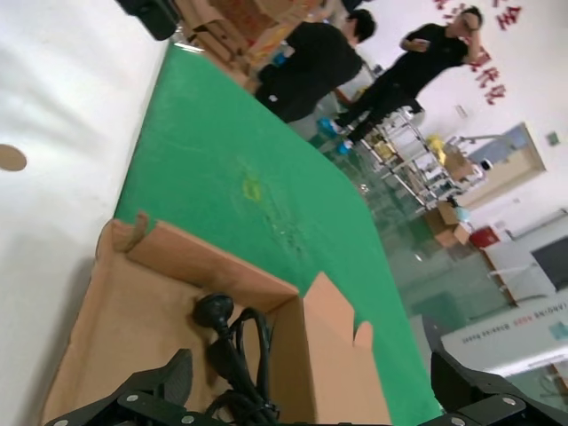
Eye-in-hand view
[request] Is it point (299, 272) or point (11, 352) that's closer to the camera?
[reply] Point (11, 352).
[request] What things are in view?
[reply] Cardboard boxes, black cable, green surface, two people, shelf cart, gripper.
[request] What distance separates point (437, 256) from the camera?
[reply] 451.6 centimeters.
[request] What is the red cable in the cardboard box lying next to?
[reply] The cable is black, not red.
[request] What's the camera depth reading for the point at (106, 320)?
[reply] 25.7 centimeters.
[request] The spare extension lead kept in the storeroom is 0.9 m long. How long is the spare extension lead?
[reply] The spare extension lead is 0.9 m long.
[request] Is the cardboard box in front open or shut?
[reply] Open
